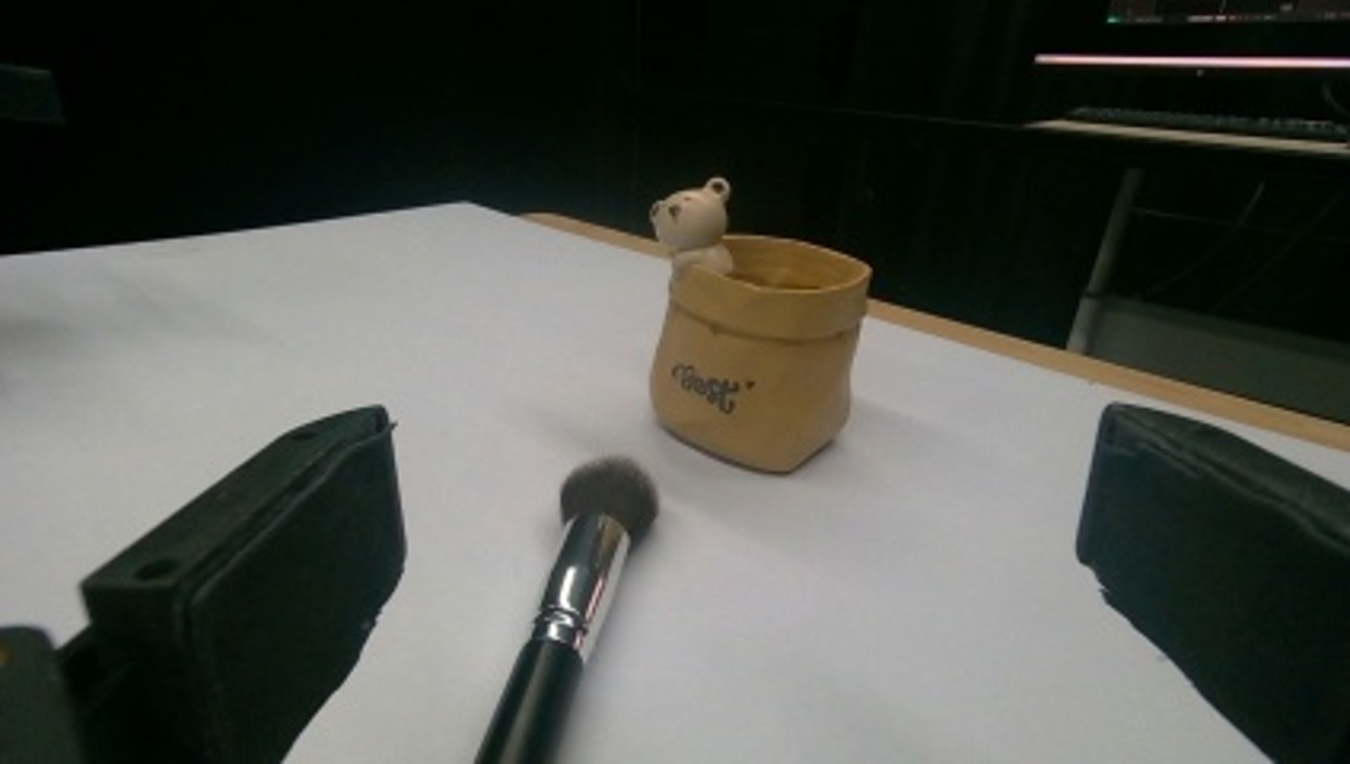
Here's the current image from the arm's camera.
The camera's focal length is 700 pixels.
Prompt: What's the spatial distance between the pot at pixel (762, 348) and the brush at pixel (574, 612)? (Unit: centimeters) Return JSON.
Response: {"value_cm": 11.7}

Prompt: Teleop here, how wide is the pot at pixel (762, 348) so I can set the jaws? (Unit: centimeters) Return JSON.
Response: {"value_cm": 7.5}

